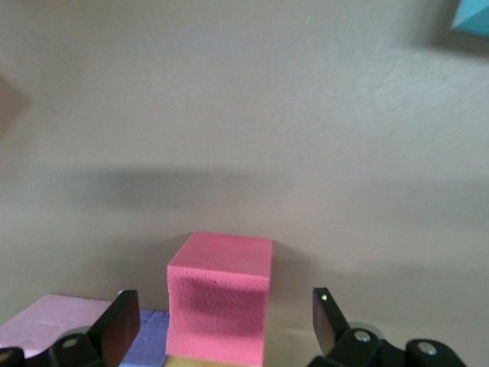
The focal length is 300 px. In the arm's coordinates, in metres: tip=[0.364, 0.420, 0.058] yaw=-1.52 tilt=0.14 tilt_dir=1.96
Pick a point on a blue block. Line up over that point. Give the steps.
Blue block: pixel (147, 351)
Spot straight below the gripper: (226, 292)
Offset right in the image ≈ -0.060 m
Offset up in the image ≈ -0.058 m
Image right, in the arm's axes = (cos(yaw), sin(yaw)) = (cos(-1.52), sin(-1.52)) = (0.051, -0.999)
Image up, in the arm's axes = (-sin(yaw), cos(yaw)) = (0.999, 0.051)
Move = offset right · image right + offset up · image up = -0.060 · (0.051, -0.999) + (-0.058) · (0.999, 0.051) = (-0.061, 0.057) m
Goal = tip + move = (0.364, 0.420) + (-0.061, 0.057) = (0.303, 0.477) m
Distance to move = √((-0.061)² + 0.057²) = 0.083 m
Lined up to begin with (within 0.02 m)? 0.083 ≥ 0.02, so no
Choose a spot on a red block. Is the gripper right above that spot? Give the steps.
Red block: pixel (219, 271)
Spot straight below the gripper: (226, 292)
Offset right in the image ≈ -0.003 m
Offset up in the image ≈ 0.012 m
Image right, in the arm's axes = (cos(yaw), sin(yaw)) = (cos(-1.52), sin(-1.52)) = (0.051, -0.999)
Image up, in the arm's axes = (-sin(yaw), cos(yaw)) = (0.999, 0.051)
Move = offset right · image right + offset up · image up = -0.003 · (0.051, -0.999) + 0.012 · (0.999, 0.051) = (0.012, 0.004) m
Goal = tip + move = (0.364, 0.420) + (0.012, 0.004) = (0.376, 0.424) m
Distance to move = √(0.012² + 0.004²) = 0.013 m
Lined up (within 0.02 m)? 0.013 < 0.02, so yes
